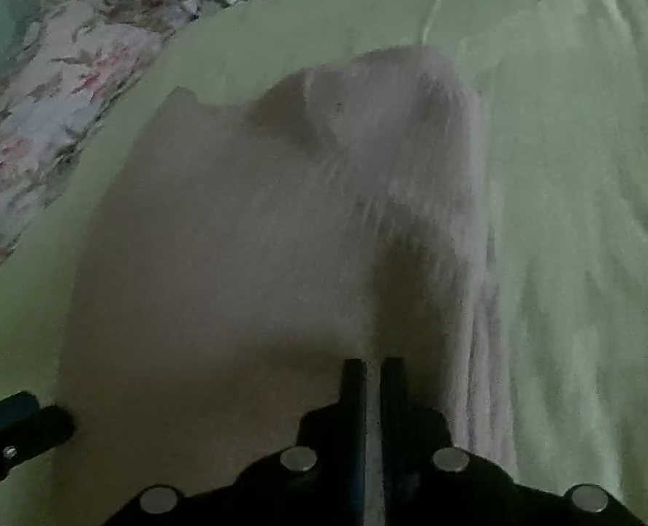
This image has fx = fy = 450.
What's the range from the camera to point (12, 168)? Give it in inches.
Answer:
about 18.9 in
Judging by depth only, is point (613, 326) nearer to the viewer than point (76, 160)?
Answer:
yes
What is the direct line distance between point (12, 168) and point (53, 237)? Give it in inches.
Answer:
about 5.9 in
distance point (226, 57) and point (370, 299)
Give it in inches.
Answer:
about 14.7 in
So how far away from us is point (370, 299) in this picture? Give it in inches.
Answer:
about 5.9 in
